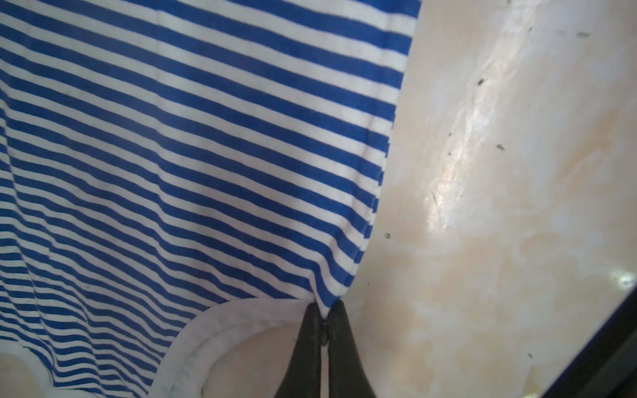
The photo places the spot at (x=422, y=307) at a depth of 97 mm.
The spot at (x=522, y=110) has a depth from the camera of 72 mm.
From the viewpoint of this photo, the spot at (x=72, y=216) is 125 mm away.
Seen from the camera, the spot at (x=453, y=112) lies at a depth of 76 mm.
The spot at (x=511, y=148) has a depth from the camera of 75 mm.
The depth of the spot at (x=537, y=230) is 80 mm.
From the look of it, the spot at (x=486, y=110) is 74 mm from the camera.
